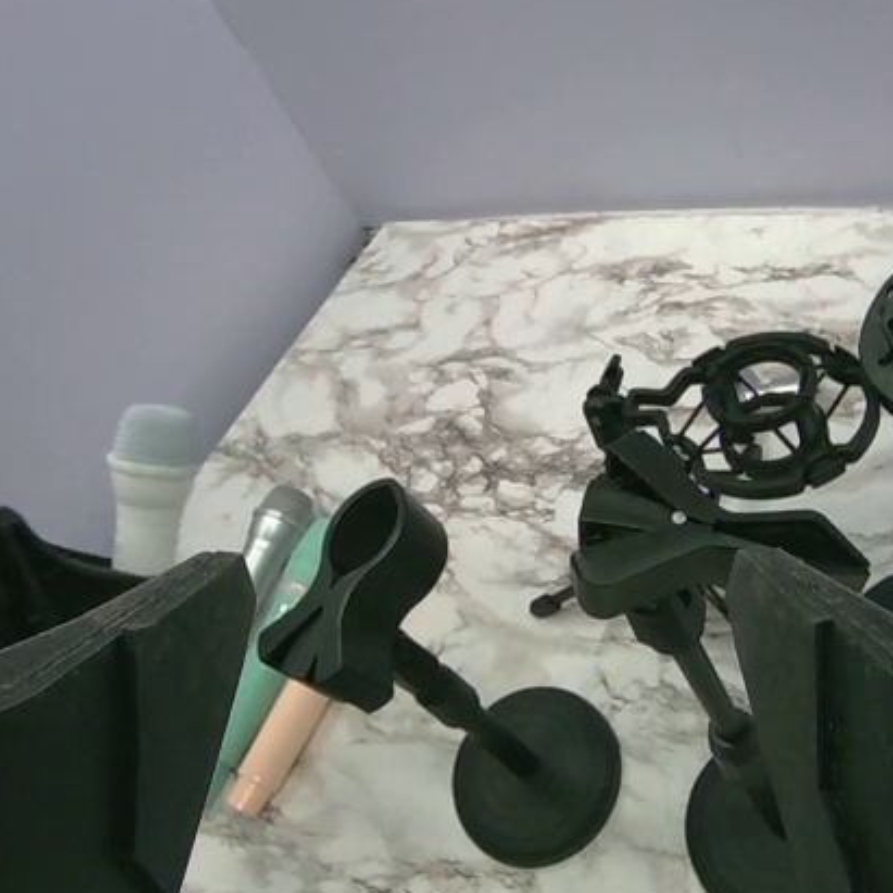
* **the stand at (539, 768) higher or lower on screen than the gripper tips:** lower
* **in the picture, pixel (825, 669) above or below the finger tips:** below
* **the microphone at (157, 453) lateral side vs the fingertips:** left
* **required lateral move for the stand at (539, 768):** right
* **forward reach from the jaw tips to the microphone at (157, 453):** 23.3cm
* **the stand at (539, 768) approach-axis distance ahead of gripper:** 10.9cm
